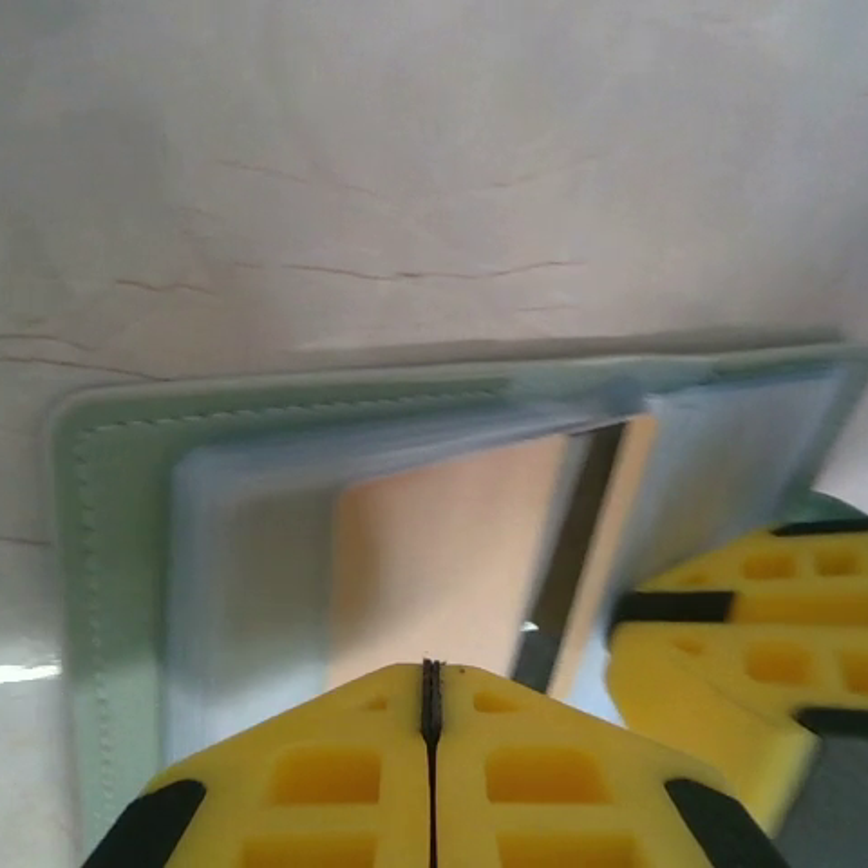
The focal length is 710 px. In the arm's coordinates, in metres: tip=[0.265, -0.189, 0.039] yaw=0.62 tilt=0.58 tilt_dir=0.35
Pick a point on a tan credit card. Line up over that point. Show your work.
Tan credit card: pixel (438, 561)
Going straight down, the gripper lands at: (374, 624)
Offset right in the picture ≈ 0.012 m
Offset up in the picture ≈ 0.006 m
Picture right, in the arm's axes = (cos(yaw), sin(yaw)) = (cos(0.62), sin(0.62)) = (0.814, 0.581)
Picture up, in the arm's axes = (-sin(yaw), cos(yaw)) = (-0.581, 0.814)
Move = offset right * picture right + offset up * picture up = 0.012 * (0.814, 0.581) + 0.006 * (-0.581, 0.814) = (0.006, 0.012) m
New position = tip + move = (0.265, -0.189) + (0.006, 0.012) = (0.271, -0.177) m
Length of the move = sqrt(0.006^2 + 0.012^2) = 0.013 m
Lined up before moving (within 0.02 m)? 0.013 < 0.02, so yes
